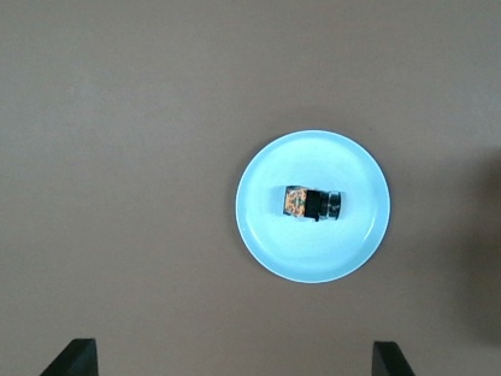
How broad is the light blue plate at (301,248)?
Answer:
Roughly 7.3 in
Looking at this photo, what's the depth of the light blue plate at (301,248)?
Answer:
Roughly 23.0 in
